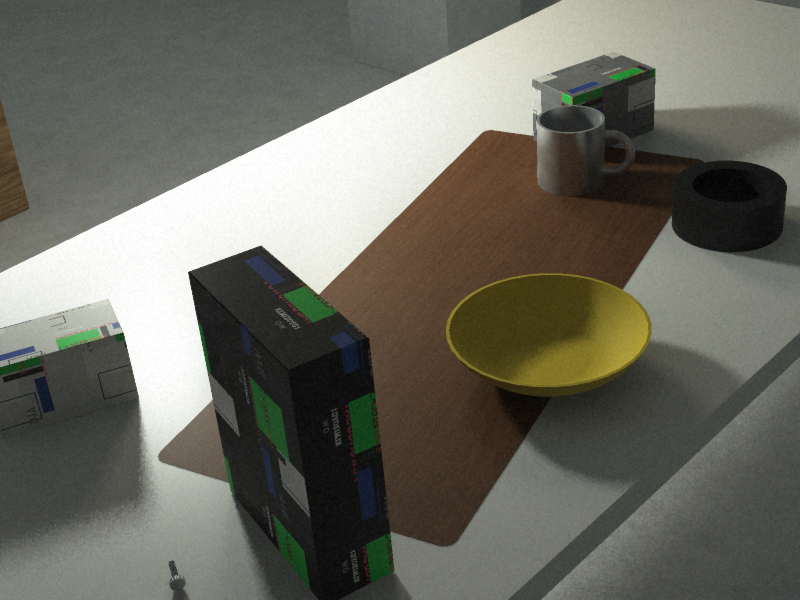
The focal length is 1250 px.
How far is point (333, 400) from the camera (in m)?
0.827
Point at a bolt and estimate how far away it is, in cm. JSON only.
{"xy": [176, 579], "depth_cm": 92.9}
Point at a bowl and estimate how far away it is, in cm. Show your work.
Pixel: (548, 333)
Edge pixels: (446, 335), (650, 335)
Size in the image = 650 - 446 = 204 px
Actual size ≈ 18.2 cm
Depth = focal length * actual size / size in the image = 1250 * 18.2 / 204 = 111.5 cm
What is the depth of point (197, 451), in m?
1.074
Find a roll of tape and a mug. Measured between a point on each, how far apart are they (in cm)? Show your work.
Roll of tape: at (728, 218), depth ≈ 126.4 cm
Mug: at (576, 152), depth ≈ 138.4 cm
Gap in the image plane ≈ 15.9 cm
Depth gap = 138.4 - 126.4 = 12.0 cm
Straight-line distance = sqrt(gap in the image plane^2 + depth gap^2) = sqrt(15.9^2 + 12.0^2) = 19.9 cm
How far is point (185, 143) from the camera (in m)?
3.338
